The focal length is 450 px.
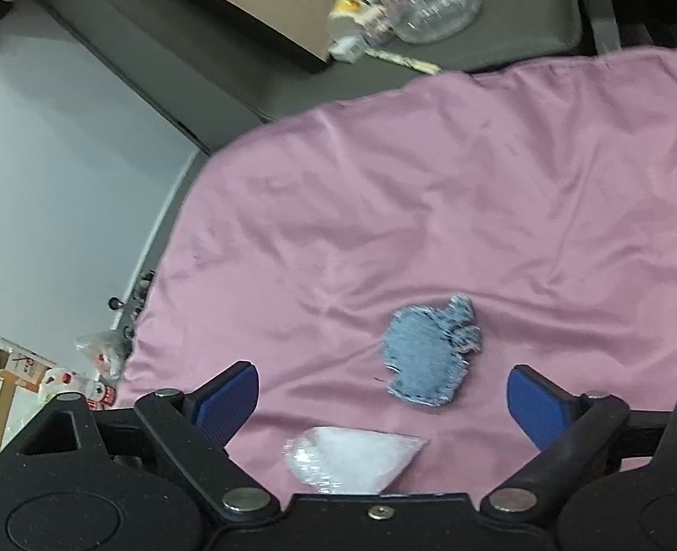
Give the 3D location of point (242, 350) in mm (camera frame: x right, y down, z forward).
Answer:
(-83, 65, 382)

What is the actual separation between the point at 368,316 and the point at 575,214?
154mm

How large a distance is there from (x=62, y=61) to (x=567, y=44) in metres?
1.438

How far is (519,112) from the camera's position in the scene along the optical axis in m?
0.302

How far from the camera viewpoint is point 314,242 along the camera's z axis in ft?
1.240

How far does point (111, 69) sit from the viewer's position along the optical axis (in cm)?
128.3

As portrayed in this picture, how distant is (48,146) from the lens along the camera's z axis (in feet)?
3.789

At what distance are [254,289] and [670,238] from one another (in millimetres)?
326

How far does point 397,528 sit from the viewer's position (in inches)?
2.10

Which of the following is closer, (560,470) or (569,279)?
(560,470)

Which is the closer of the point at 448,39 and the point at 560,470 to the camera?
the point at 560,470

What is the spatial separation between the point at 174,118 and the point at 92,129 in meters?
0.321

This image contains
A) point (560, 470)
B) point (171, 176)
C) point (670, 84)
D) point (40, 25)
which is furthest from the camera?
point (171, 176)

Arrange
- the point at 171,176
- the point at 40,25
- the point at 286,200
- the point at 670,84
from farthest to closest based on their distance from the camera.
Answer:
the point at 171,176 > the point at 40,25 > the point at 286,200 > the point at 670,84

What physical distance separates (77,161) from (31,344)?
1.905 feet

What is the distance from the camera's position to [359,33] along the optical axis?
560 millimetres

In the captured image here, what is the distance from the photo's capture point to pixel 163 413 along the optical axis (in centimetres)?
8.5

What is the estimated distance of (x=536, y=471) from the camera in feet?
0.204

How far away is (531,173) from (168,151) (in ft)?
4.856

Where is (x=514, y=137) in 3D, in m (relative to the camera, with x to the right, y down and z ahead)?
(0.125, -0.099, 0.299)

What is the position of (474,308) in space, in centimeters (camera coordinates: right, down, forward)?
(8.2, 2.1, 26.7)

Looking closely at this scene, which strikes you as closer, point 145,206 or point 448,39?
point 448,39

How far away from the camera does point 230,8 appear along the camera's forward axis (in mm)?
534
